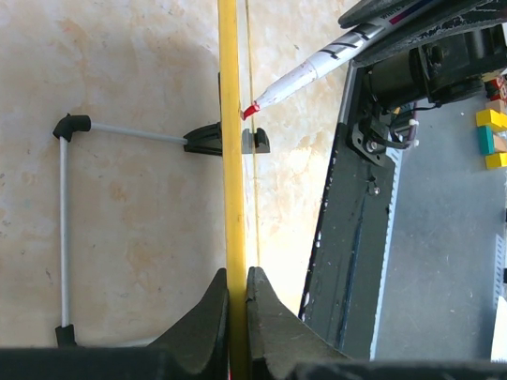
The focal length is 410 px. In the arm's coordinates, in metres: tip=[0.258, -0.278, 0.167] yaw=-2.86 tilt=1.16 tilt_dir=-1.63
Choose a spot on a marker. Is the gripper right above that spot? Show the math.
Marker: at (367, 33)
Where the gripper would land: (99, 285)
Error right in the picture ≈ 0.039 m
Error up in the picture ≈ 0.099 m
Picture right, in the arm's axes = (cos(yaw), sin(yaw)) = (cos(-2.86), sin(-2.86)) = (-0.961, -0.278)
Picture up, in the arm's axes = (-sin(yaw), cos(yaw)) = (0.278, -0.961)
Move = error right × picture right + error up × picture up = 0.039 × (-0.961, -0.278) + 0.099 × (0.278, -0.961) = (-0.010, -0.106) m
Goal = tip + move = (0.258, -0.278) + (-0.010, -0.106) = (0.248, -0.384) m
Length of the move = √((-0.010)² + (-0.106)²) = 0.106 m
Lined up (within 0.02 m)? 0.106 ≥ 0.02, so no
